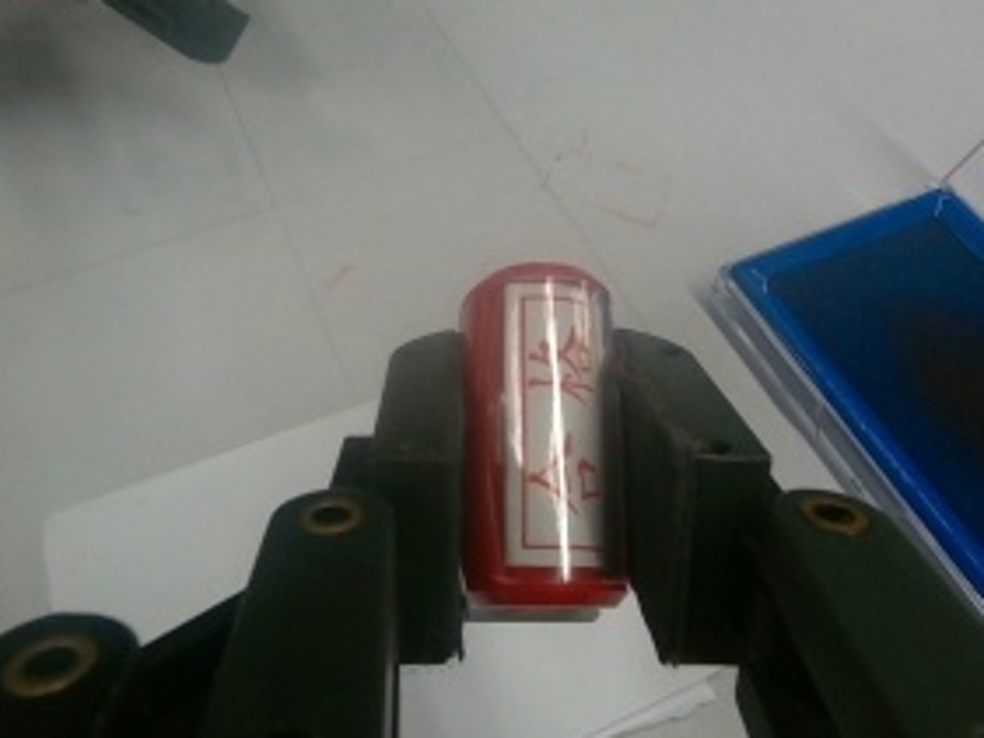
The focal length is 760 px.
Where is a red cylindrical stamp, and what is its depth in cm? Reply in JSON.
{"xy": [544, 564], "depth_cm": 8.5}
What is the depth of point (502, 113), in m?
0.294
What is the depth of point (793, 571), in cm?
6.5
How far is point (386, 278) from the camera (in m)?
0.252
